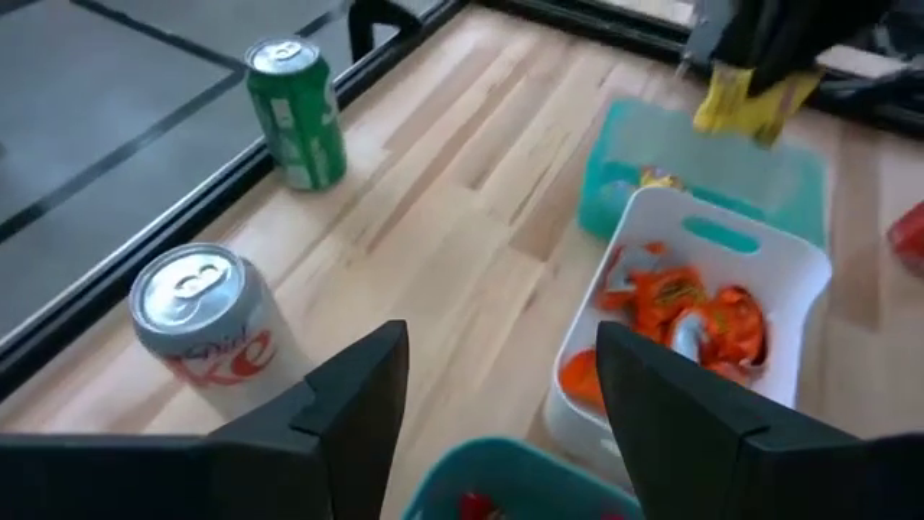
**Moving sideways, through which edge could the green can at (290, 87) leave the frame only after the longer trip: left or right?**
Right

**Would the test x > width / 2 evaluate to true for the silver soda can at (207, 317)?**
No

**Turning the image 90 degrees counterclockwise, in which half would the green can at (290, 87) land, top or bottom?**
Bottom

